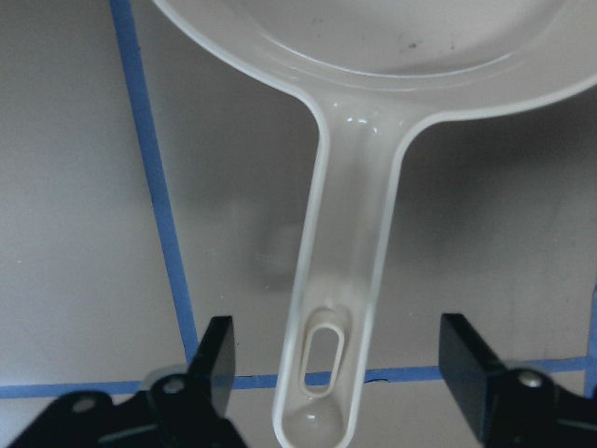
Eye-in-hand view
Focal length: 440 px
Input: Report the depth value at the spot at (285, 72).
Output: about 19.4 centimeters
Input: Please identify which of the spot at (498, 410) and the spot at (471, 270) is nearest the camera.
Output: the spot at (498, 410)
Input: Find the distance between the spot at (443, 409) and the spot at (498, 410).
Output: about 20.6 centimeters
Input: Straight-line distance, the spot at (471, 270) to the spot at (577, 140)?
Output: about 8.3 centimeters
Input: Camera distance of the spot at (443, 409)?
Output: about 26.9 centimeters
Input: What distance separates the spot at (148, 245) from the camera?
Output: about 24.2 centimeters
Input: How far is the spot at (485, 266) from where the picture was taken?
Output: about 23.7 centimeters
